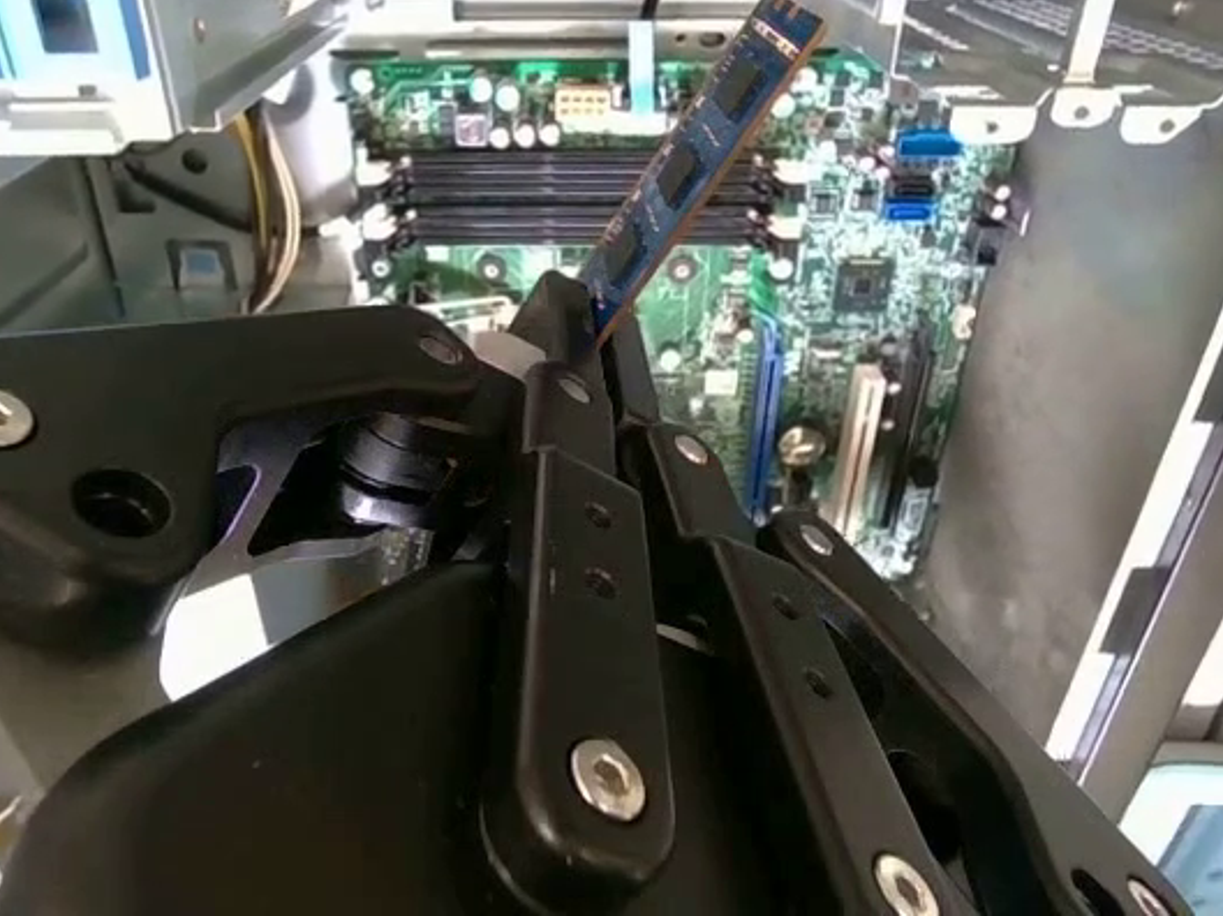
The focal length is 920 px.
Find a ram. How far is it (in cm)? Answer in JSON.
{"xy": [713, 144], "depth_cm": 14.0}
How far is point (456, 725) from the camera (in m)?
0.070
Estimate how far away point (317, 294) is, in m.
0.374
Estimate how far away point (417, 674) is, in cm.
7.3
